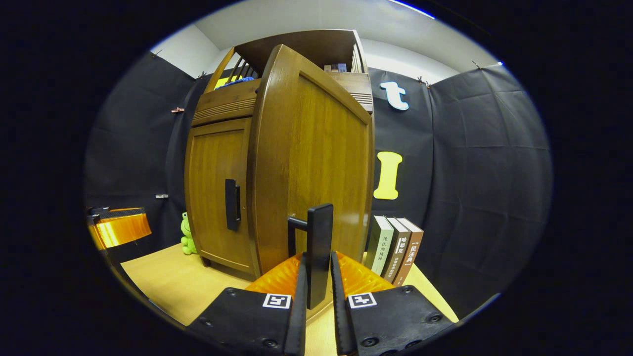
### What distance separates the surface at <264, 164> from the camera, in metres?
0.116 metres.

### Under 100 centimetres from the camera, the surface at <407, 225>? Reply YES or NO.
YES.

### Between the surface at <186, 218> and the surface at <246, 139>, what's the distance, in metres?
0.521 metres.

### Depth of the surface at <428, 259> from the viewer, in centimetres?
78.1 centimetres.

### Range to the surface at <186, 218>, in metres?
0.502 metres.

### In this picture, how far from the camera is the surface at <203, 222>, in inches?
15.4 inches.

